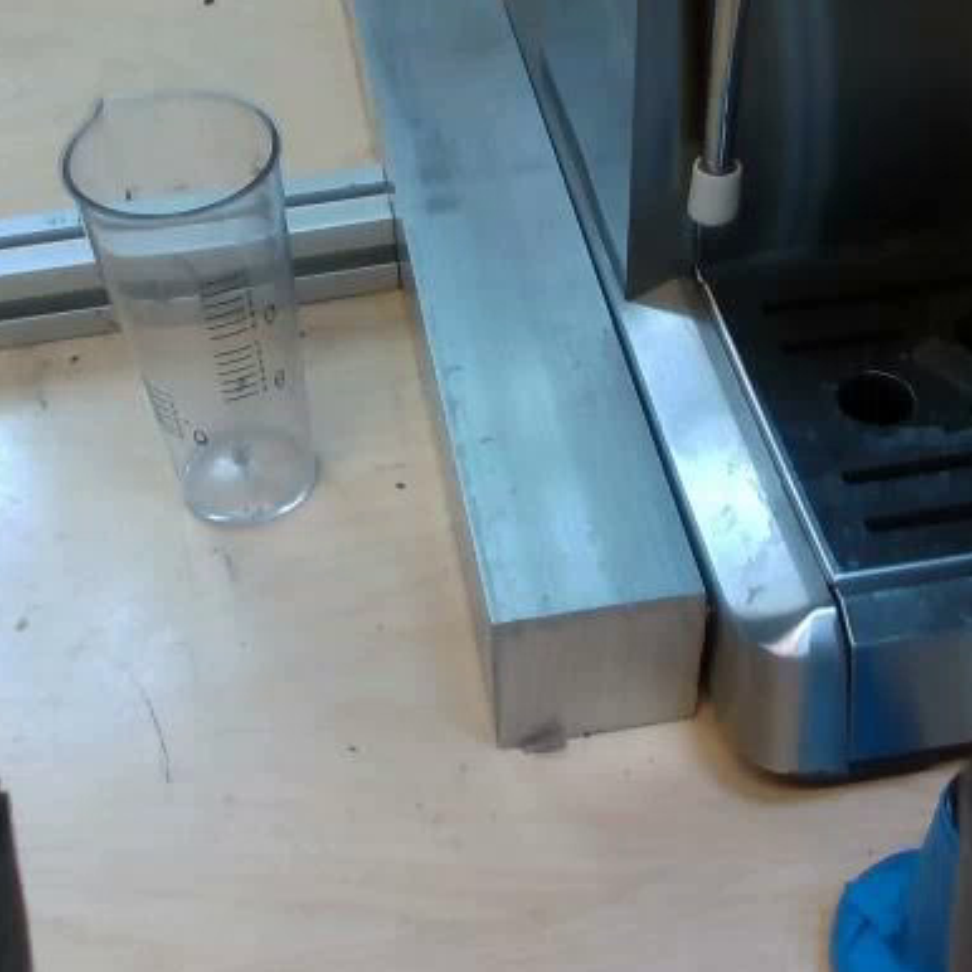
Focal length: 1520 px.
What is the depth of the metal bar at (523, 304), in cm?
42.3
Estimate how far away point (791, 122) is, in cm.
38.4
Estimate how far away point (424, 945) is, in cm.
35.0
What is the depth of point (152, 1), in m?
0.635
